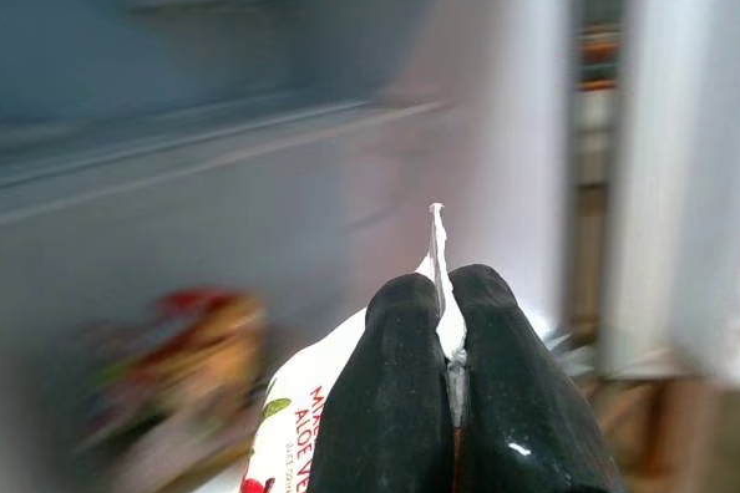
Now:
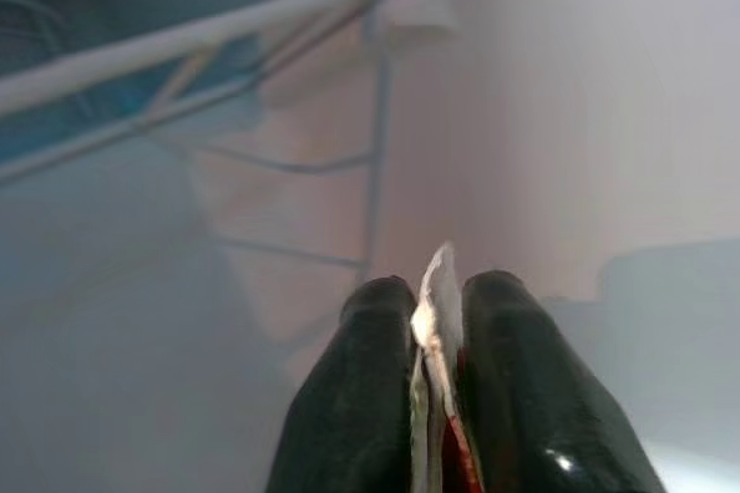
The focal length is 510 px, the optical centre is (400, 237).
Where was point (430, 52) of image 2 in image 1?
[467, 124]
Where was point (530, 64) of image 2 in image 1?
[497, 142]
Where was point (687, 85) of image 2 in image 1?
[533, 165]
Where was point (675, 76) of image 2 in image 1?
[531, 162]
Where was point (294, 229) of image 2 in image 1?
[379, 167]
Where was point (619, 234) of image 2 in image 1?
[508, 204]
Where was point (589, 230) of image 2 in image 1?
[500, 200]
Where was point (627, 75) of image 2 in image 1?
[521, 157]
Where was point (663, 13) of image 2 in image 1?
[532, 145]
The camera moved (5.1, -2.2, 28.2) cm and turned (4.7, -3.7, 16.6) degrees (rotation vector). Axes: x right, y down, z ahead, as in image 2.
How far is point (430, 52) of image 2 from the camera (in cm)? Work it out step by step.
Match in image 1: (467, 124)
Lens distortion: small
With the camera's turn undone = (467, 124) rotated by (-4.7, 3.7, -16.6) degrees = (470, 147)
Parallax in y = 147 - 52 = 95 px
Pixels from centre = 147 - 237 = -90 px
Depth = (focal length * move down - pixels from centre * move ahead) / parallax = (510 * (-2.2) - (-90) * 28.2) / 95 = (-1122 - (-2538)) / 95 = 1416 / 95 = 14.9 cm
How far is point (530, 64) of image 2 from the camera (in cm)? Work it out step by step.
Match in image 1: (497, 142)
Lens distortion: small
With the camera's turn undone = (497, 142) rotated by (-4.7, 3.7, -16.6) degrees = (504, 155)
Parallax in y = 155 - 64 = 91 px
Pixels from centre = 155 - 237 = -82 px
Depth = (focal length * move down - pixels from centre * move ahead) / parallax = (510 * (-2.2) - (-82) * 28.2) / 91 = (-1122 - (-2312.4)) / 91 = 1190.4 / 91 = 13.1 cm
